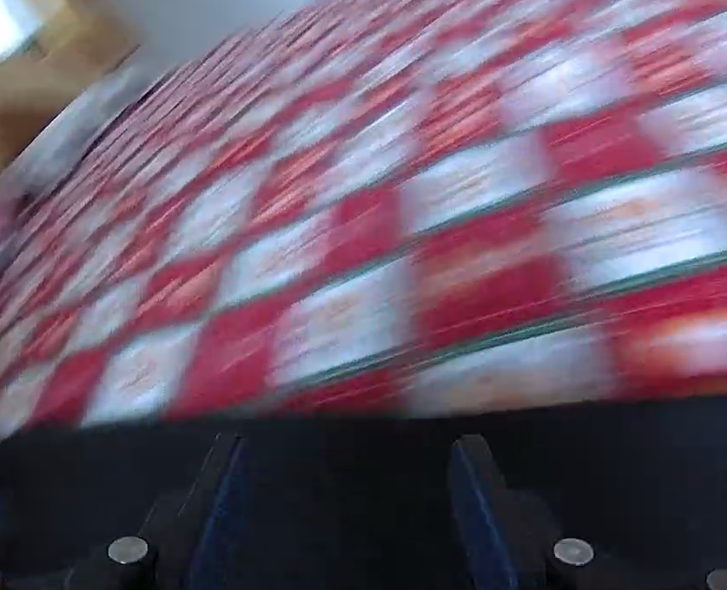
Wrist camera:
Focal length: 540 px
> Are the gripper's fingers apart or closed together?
Apart
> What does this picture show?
A motion-blurred view over a dark gripper shows a large red and white checkered fabric with thin green lines, spread out in front of it.
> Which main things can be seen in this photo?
A patterned fabric and two gripper fingers
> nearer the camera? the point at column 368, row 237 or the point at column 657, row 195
The point at column 657, row 195.
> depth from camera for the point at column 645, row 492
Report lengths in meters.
0.167 meters.
